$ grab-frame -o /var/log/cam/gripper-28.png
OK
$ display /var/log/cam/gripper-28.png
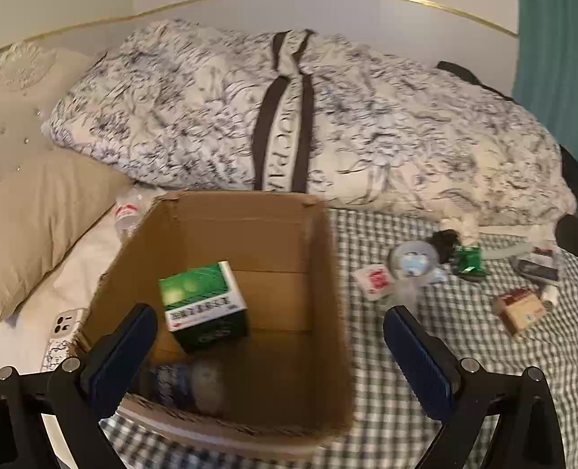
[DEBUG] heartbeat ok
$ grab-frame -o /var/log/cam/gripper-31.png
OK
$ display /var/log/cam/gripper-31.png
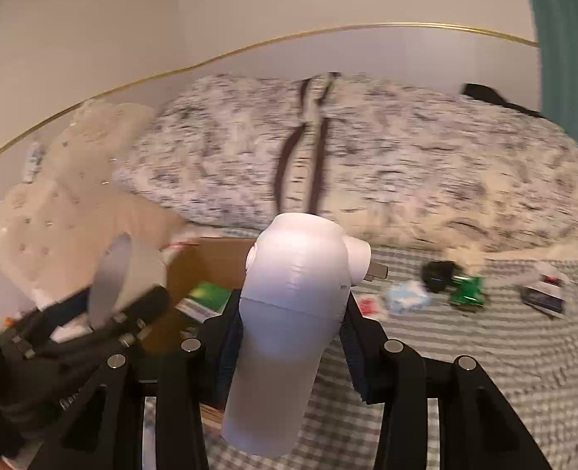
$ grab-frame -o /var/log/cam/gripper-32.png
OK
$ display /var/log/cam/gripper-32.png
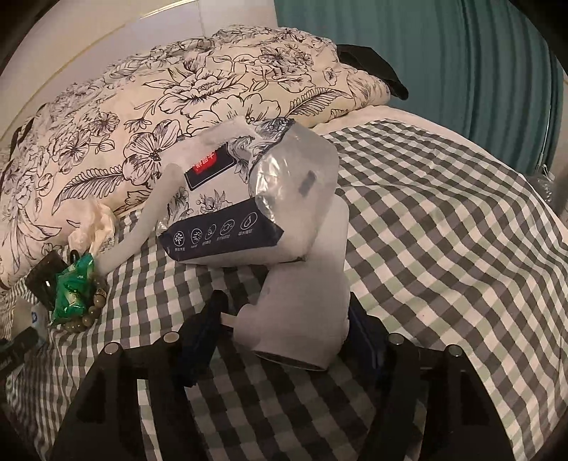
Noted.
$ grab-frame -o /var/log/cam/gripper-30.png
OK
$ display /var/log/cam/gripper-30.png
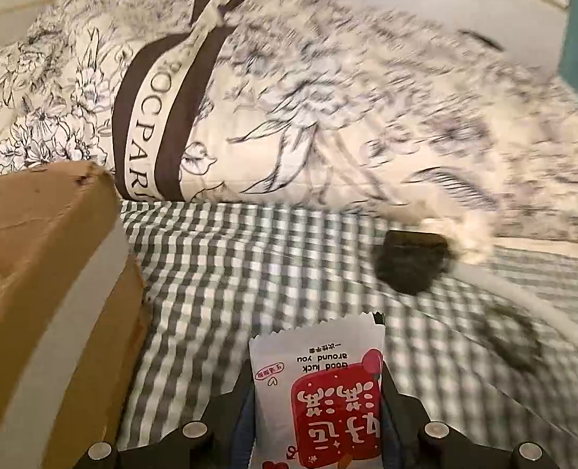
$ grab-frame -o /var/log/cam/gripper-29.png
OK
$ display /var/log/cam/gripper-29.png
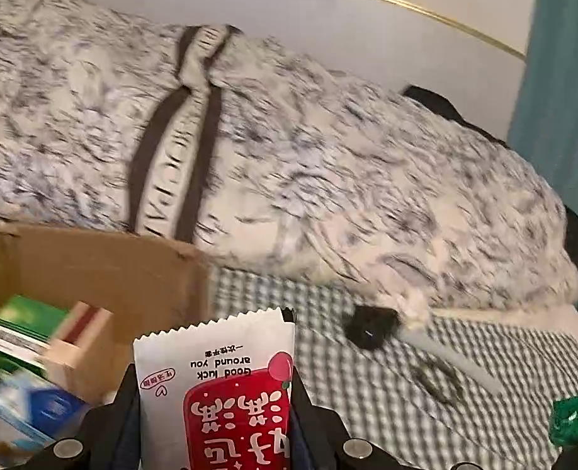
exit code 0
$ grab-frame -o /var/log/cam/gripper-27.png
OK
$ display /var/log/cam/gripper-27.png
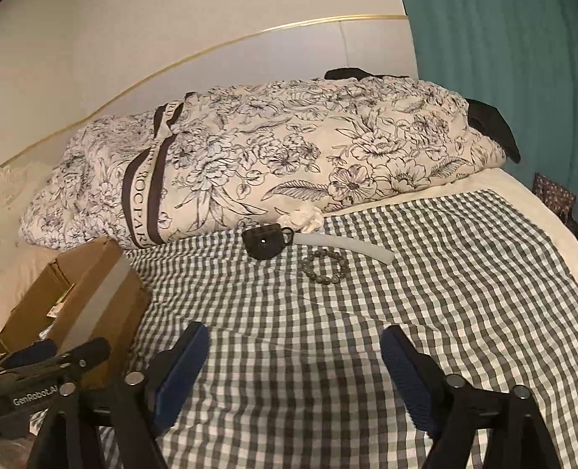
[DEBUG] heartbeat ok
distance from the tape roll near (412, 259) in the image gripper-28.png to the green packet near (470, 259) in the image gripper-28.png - 0.121m
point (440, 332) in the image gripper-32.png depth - 0.083m
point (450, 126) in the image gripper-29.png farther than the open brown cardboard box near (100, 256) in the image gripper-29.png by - 0.517m
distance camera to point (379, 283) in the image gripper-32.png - 0.116m
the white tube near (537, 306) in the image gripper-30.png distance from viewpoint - 0.272m
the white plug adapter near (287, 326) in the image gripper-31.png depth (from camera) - 0.090m
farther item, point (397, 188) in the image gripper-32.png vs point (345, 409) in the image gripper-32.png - point (397, 188) in the image gripper-32.png
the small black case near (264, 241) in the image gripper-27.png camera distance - 0.454m
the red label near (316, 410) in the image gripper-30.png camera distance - 0.090m
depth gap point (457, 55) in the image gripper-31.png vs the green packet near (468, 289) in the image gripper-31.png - 0.378m
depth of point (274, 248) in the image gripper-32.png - 0.087m
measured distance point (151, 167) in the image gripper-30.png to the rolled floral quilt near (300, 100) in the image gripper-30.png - 0.196m
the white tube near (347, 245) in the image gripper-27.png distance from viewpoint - 0.424m
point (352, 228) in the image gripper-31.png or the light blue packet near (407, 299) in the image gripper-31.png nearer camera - the light blue packet near (407, 299) in the image gripper-31.png
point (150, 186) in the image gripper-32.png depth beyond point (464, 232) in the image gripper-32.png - 0.117m
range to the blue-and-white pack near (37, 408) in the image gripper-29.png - 0.216m
